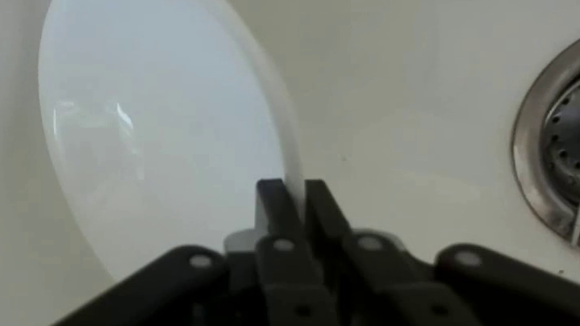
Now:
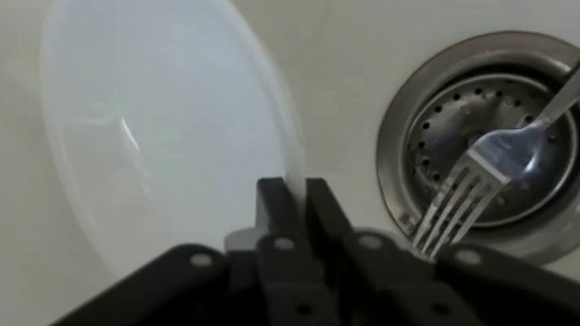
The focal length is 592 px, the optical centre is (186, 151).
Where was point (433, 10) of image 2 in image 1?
[544, 12]
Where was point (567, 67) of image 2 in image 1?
out of view
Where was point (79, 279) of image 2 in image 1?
out of view
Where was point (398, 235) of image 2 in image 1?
[551, 234]
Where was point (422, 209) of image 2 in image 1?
[570, 204]
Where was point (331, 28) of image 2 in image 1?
[442, 53]
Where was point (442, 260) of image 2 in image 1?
on the gripper
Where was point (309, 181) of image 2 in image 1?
on the gripper
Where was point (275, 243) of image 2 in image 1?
on the gripper
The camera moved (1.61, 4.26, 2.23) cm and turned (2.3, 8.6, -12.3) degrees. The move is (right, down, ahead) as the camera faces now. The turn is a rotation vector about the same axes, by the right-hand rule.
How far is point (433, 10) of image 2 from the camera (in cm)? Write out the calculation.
In image 1: (544, 12)
Lens distortion: small
With the camera's turn undone = (544, 12) rotated by (-2.3, -8.6, 12.3) degrees = (447, 110)
Shift in y = 110 - 10 = 100 px
Pixels from centre = 110 - 151 = -41 px
Depth = (focal length * move down - pixels from centre * move ahead) / shift = (592 * 4.26 - (-41) * 2.23) / 100 = (2521.92 - (-91.43)) / 100 = 2613.35 / 100 = 26.1 cm
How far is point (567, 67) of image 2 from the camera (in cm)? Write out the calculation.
In image 1: out of view, so can't triangulate
Depth by eye ~ 26.1 cm
